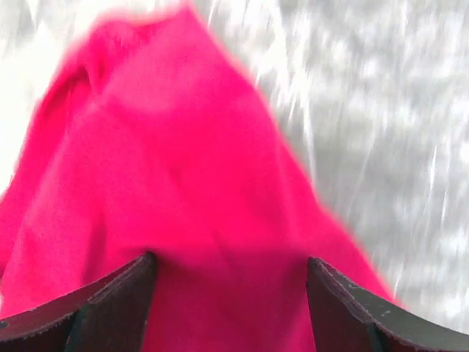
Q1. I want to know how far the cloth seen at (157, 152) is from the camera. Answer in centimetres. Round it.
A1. 14 centimeters or so.

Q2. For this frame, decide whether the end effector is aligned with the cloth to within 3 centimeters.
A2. No

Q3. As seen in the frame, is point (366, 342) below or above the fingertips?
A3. Point (366, 342) appears below the fingertips in the frame.

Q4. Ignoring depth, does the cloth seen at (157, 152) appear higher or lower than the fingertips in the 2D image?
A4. The cloth seen at (157, 152) is higher in the 2D image.

